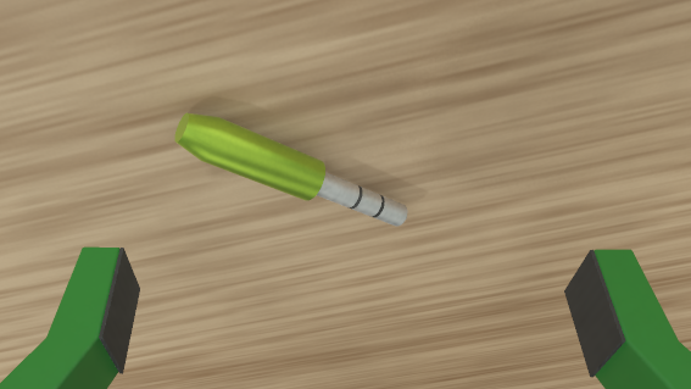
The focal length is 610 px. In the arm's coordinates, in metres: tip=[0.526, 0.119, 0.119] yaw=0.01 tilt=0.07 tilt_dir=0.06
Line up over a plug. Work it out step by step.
Plug: at (278, 166)
Going straight down, the gripper lands at: (338, 161)
Offset right in the picture ≈ -0.016 m
Offset up in the picture ≈ 0.010 m
Picture right, in the arm's axes = (cos(yaw), sin(yaw)) = (cos(0.01), sin(0.01)) = (1.000, 0.010)
Picture up, in the arm's axes = (-sin(yaw), cos(yaw)) = (-0.010, 1.000)
Move = offset right × picture right + offset up × picture up = -0.016 × (1.000, 0.010) + 0.010 × (-0.010, 1.000) = (-0.016, 0.010) m
New position = tip + move = (0.526, 0.119) + (-0.016, 0.010) = (0.510, 0.129) m
Distance to move = √((-0.016)² + 0.010²) = 0.019 m
Lined up to begin with (within 0.02 m)? 0.019 < 0.02, so yes
